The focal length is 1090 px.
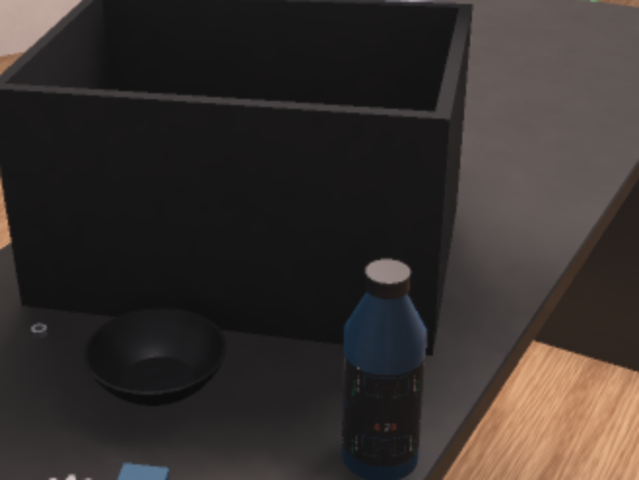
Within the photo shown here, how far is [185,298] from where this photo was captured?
0.960 meters

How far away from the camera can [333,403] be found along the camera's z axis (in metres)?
0.887

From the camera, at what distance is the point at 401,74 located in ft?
3.556

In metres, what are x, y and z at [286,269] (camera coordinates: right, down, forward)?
(-0.028, 0.025, 0.924)

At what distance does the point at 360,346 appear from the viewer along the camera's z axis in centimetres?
75.7

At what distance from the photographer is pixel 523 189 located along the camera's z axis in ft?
3.925

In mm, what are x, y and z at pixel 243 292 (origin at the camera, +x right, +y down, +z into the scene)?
(-66, 45, 945)

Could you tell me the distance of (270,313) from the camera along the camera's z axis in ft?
3.121

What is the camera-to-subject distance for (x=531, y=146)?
4.213 feet

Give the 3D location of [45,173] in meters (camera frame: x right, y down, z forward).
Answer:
(-0.235, -0.057, 0.919)

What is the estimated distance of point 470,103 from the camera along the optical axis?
1.387 m

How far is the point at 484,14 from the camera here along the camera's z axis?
1.665m

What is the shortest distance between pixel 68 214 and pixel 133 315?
10.5 centimetres
